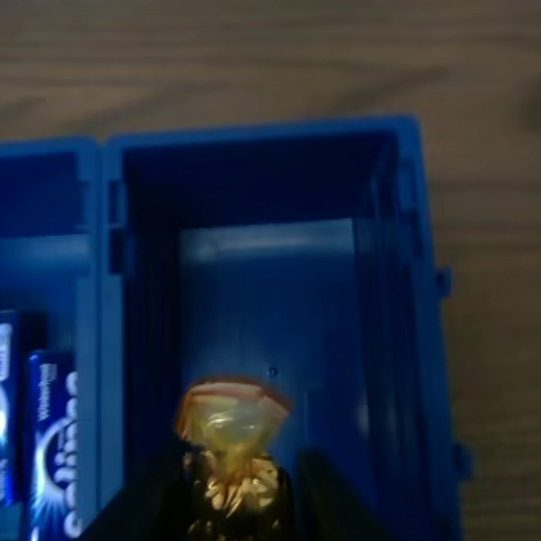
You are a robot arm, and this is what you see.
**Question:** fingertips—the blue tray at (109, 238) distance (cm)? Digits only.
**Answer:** 8.6

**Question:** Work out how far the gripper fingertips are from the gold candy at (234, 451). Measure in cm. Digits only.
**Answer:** 1.5

